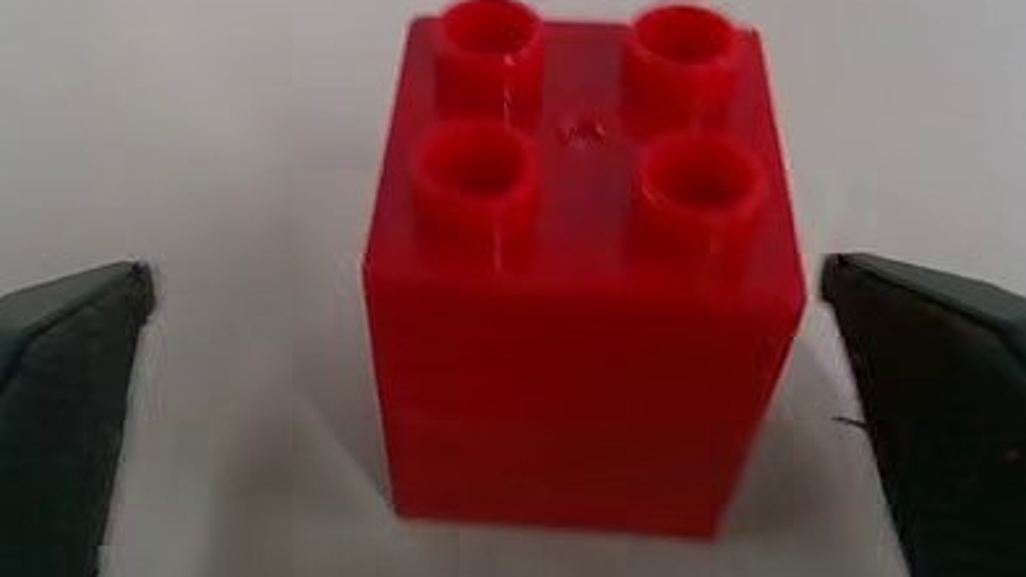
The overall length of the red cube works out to 0.049 m.
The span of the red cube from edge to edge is 0.033 m.
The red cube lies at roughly 0.079 m from the camera.
